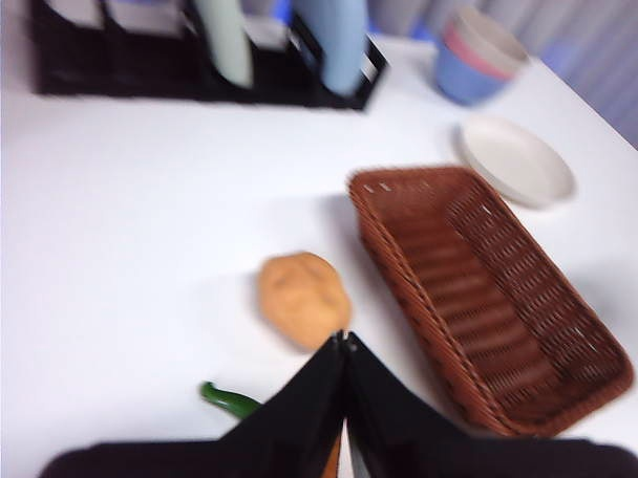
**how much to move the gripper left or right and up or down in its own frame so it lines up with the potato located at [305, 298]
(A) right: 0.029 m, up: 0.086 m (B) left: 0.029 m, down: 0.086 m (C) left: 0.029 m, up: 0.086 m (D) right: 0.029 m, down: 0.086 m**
(B) left: 0.029 m, down: 0.086 m

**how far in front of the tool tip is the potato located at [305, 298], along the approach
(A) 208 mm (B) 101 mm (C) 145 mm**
(A) 208 mm

